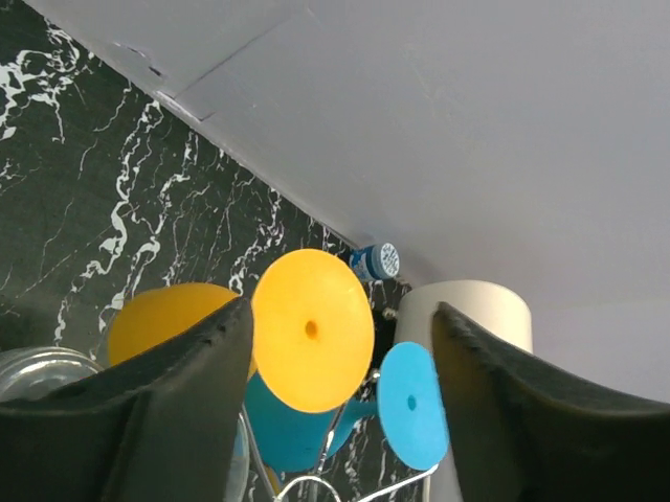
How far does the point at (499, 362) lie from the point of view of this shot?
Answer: 89 millimeters
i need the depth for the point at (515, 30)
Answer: 453 millimeters
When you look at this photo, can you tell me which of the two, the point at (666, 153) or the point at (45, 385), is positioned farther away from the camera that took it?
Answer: the point at (666, 153)
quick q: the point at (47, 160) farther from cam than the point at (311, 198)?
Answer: no
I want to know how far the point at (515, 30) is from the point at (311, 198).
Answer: 391 millimeters
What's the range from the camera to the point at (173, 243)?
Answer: 551 millimeters
